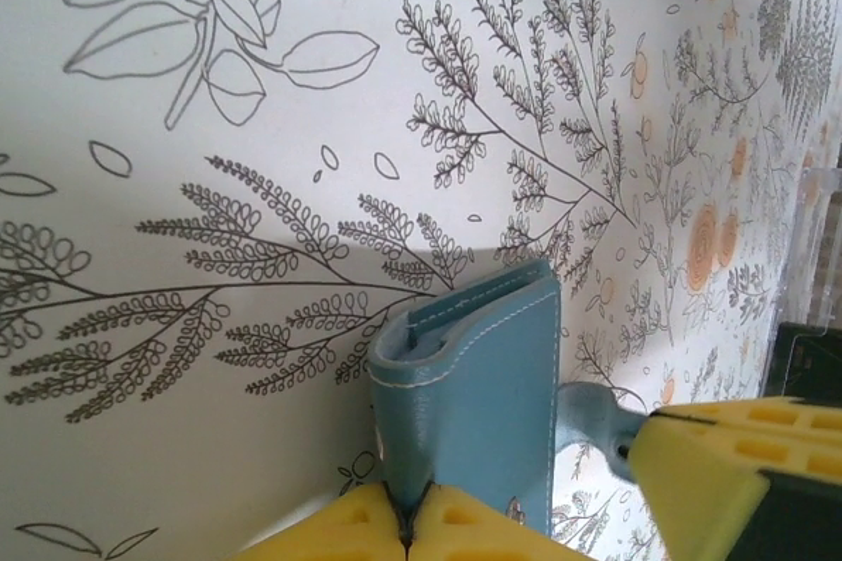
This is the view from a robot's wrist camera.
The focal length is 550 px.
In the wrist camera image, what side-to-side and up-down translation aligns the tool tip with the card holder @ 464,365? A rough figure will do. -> right: 1 cm; up: 2 cm
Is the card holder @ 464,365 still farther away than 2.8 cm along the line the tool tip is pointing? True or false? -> false
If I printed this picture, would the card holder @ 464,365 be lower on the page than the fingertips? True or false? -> false
